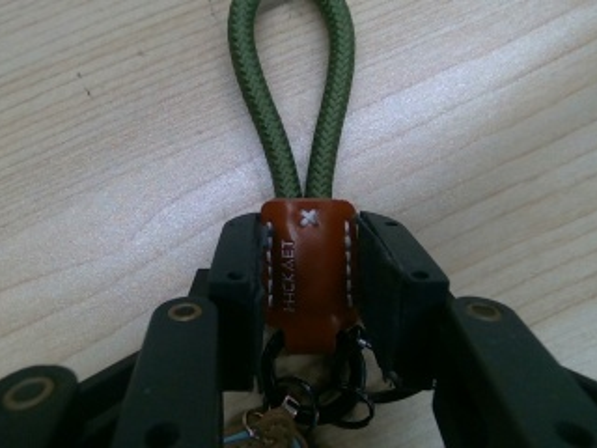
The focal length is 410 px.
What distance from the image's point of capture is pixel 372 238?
0.08 meters

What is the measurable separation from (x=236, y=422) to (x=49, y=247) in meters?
0.07

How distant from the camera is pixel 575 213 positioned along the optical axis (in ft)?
0.38

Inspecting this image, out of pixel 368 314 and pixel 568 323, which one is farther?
pixel 568 323

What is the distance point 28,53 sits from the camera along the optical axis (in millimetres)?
111

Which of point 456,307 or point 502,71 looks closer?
point 456,307

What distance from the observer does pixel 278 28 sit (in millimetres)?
115

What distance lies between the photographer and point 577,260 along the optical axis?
11.6 centimetres

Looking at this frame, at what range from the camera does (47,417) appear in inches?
1.98

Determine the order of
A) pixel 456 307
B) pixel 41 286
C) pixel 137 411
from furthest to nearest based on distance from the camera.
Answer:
1. pixel 41 286
2. pixel 456 307
3. pixel 137 411

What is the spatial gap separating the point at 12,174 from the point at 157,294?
2.15 inches

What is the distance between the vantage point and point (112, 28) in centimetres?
11.2

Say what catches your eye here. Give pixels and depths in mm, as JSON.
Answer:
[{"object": "wooden table", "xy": [13, 140], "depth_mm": 110}, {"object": "keychain", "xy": [306, 271], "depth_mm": 89}]

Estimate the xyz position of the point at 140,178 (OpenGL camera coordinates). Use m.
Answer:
(-0.045, 0.013, -0.112)

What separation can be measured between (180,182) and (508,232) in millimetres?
92

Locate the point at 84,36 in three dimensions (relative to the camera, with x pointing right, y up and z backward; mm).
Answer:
(-62, 54, -112)

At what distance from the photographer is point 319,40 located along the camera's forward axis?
11.5 centimetres

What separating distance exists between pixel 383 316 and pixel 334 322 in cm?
1.3
